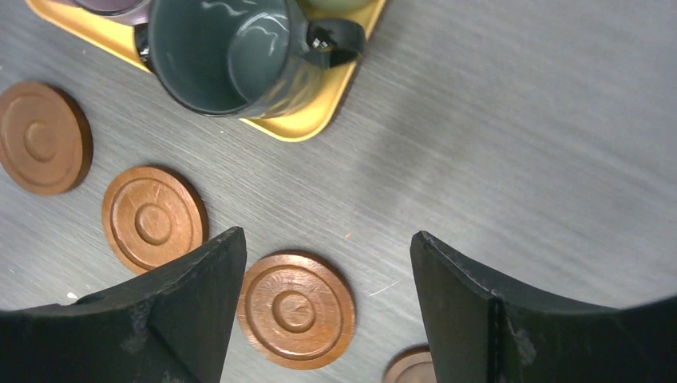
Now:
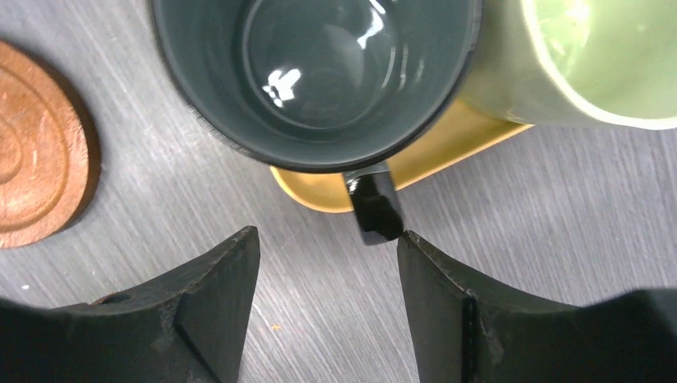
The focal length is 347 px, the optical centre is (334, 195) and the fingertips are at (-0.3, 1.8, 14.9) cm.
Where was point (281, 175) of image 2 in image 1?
[267, 129]
